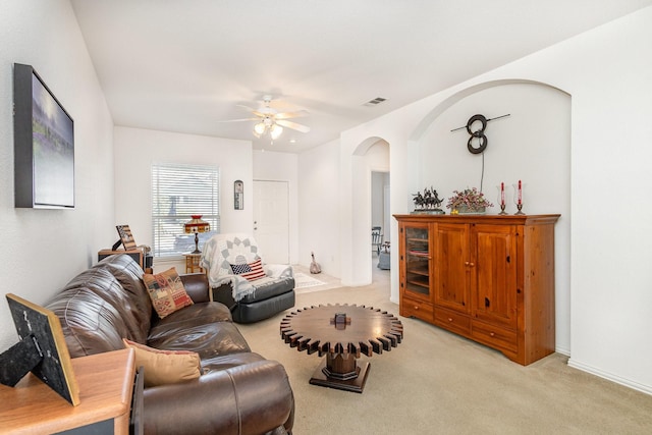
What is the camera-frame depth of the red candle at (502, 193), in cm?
323.6
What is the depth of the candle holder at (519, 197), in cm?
308.4
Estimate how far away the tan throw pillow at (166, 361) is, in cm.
120.7
